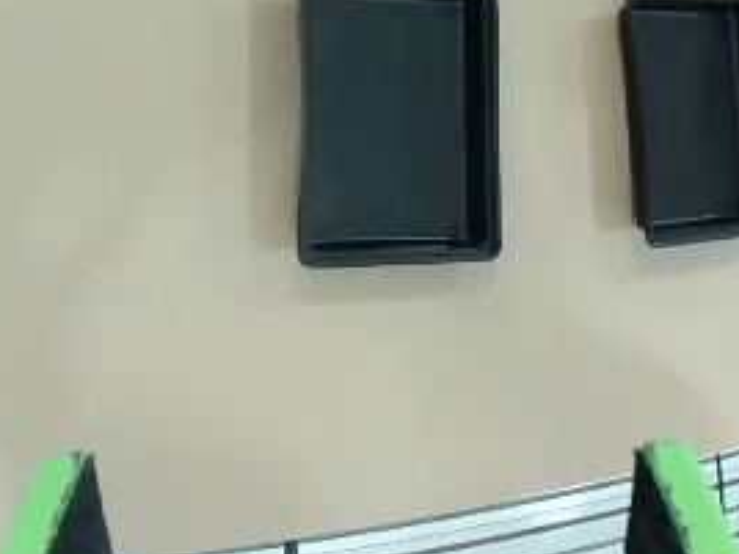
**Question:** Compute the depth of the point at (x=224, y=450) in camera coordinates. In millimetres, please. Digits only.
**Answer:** 625

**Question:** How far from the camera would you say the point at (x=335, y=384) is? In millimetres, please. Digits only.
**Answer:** 647

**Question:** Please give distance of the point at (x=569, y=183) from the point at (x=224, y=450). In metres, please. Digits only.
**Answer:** 0.304

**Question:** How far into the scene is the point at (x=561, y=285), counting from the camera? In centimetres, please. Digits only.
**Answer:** 70.2

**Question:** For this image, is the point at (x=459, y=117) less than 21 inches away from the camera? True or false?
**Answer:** false

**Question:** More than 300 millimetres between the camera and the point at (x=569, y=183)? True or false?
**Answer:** true

